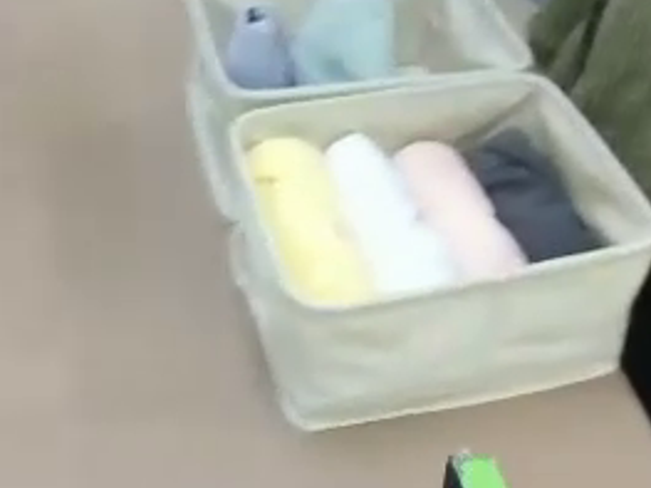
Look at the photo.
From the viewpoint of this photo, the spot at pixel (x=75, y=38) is 100.6 cm away.
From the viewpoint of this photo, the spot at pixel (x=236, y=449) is 64.2 cm away.
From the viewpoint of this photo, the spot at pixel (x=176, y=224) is 79.9 cm away.
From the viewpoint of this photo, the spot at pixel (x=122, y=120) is 90.3 cm away.
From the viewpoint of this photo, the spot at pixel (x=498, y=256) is 68.1 cm away.
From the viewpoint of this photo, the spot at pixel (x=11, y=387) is 66.2 cm away.
